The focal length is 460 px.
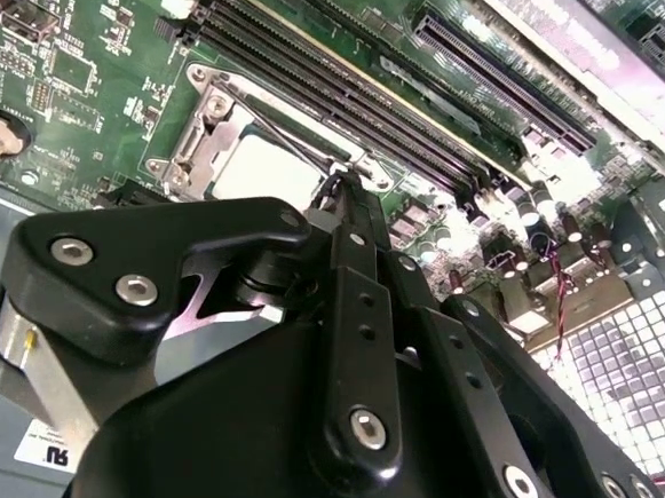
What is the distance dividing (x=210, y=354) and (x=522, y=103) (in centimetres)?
19.9

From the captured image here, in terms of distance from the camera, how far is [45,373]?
0.071 m

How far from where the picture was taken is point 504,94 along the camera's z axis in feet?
0.565

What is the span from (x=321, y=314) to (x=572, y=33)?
0.082m

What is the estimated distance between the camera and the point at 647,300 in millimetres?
208

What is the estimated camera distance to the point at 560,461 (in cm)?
8.7

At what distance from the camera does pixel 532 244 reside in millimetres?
226

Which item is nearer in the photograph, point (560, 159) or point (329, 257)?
point (329, 257)

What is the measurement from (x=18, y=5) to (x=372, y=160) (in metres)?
0.149

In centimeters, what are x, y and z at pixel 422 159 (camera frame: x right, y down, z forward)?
(4.1, -4.0, 20.5)

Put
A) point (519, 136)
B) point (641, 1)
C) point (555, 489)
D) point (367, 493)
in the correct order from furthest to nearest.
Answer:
1. point (519, 136)
2. point (641, 1)
3. point (555, 489)
4. point (367, 493)

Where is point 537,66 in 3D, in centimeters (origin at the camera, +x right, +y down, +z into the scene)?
(4.6, -4.1, 10.2)

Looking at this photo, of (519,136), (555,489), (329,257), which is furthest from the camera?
(519,136)

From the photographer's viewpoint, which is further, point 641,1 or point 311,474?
point 641,1

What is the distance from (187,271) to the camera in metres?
0.089

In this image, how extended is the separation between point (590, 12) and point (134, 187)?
0.662 feet

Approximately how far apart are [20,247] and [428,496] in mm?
72

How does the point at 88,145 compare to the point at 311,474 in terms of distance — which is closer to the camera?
the point at 311,474

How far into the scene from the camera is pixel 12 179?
23.0 cm

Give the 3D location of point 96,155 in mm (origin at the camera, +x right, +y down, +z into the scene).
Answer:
(-115, -46, 215)

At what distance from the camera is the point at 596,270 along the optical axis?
0.753 feet

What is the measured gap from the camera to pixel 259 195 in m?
0.217

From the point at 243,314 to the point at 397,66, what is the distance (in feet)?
0.363
